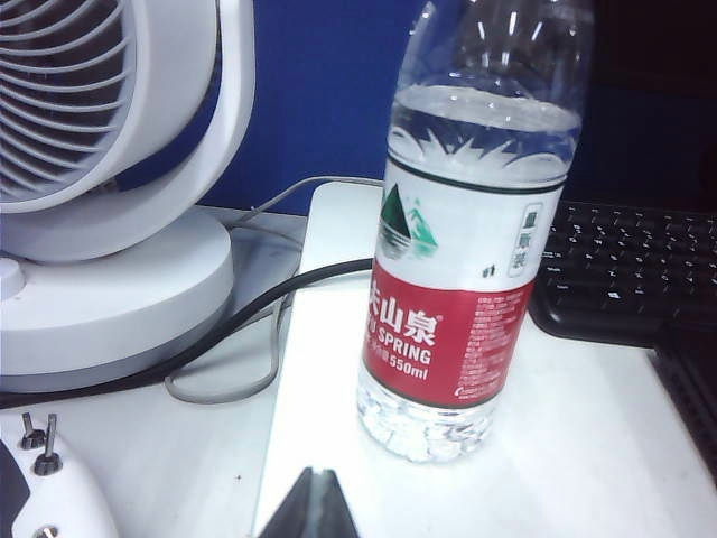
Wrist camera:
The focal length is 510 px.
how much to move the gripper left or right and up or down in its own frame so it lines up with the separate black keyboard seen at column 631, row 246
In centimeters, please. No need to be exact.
right: 19 cm and down: 8 cm

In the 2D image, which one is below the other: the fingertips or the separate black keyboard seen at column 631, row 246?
the fingertips

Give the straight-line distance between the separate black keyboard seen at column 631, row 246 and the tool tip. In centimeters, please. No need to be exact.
~32 cm

